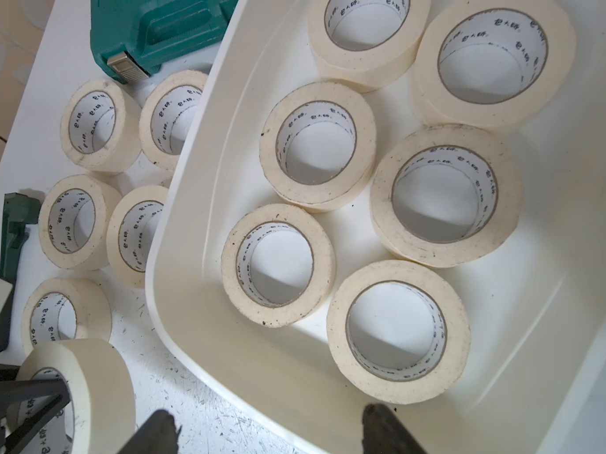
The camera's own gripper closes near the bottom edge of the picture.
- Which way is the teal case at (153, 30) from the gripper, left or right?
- Left, no doubt.
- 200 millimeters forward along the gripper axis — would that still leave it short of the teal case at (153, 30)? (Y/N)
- Y
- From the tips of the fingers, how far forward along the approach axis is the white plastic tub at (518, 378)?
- It's 0.104 meters.
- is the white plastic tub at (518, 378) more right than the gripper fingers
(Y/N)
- Y
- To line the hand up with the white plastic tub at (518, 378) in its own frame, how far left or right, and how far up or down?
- You'd move 0.195 meters to the right and 0.090 meters down.
